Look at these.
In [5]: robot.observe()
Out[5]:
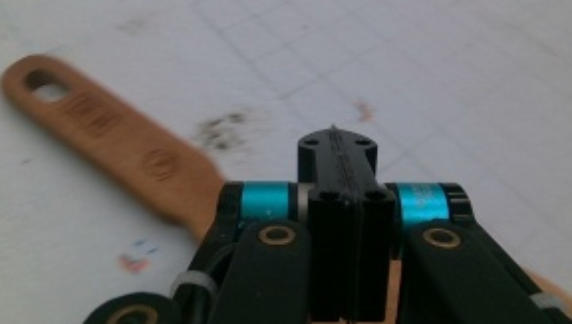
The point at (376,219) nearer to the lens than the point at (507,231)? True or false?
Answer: true
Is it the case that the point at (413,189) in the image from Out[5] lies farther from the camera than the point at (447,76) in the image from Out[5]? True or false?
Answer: false
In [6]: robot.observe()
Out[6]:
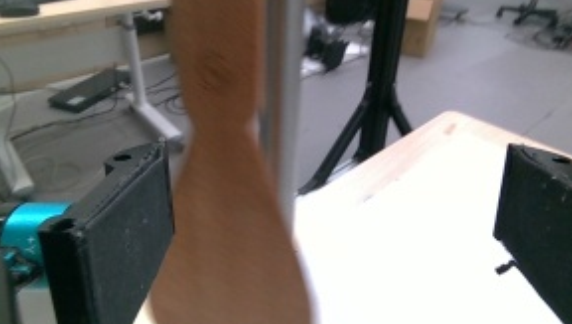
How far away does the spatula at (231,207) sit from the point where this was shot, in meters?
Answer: 0.164 m
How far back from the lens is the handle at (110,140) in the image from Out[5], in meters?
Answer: 0.145 m
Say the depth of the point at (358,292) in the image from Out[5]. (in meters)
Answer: 0.074 m
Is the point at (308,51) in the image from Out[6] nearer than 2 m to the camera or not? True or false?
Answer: false
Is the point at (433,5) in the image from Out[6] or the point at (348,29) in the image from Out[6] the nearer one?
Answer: the point at (433,5) in the image from Out[6]
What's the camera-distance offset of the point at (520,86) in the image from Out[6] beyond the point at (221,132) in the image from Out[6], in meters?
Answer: 2.328 m
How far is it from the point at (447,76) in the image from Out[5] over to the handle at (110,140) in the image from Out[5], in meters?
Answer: 0.137 m
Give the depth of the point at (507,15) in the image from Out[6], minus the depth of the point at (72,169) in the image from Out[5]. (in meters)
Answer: 3.544 m
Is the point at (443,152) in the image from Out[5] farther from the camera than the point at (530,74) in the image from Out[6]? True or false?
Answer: false
